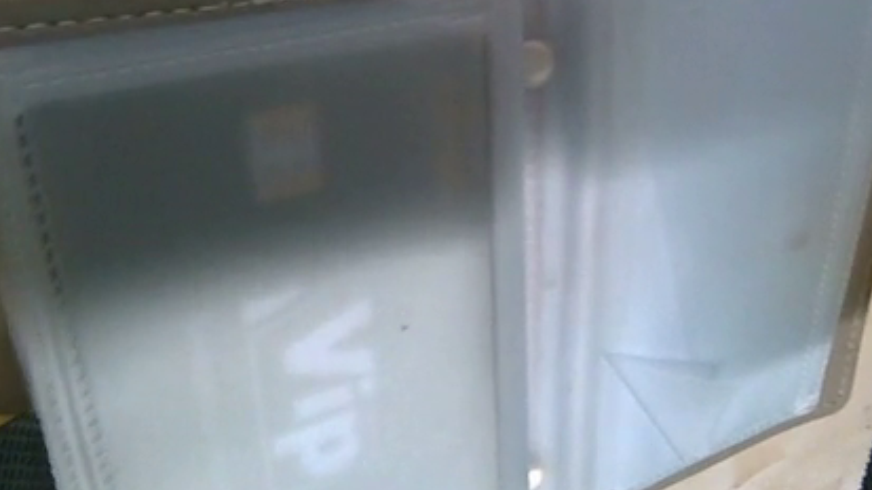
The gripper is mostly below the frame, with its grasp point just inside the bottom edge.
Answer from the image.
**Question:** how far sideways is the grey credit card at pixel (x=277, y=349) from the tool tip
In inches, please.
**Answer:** 0.9in to the left

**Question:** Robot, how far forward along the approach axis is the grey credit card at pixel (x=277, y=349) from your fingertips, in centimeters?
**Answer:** Around 1.6cm

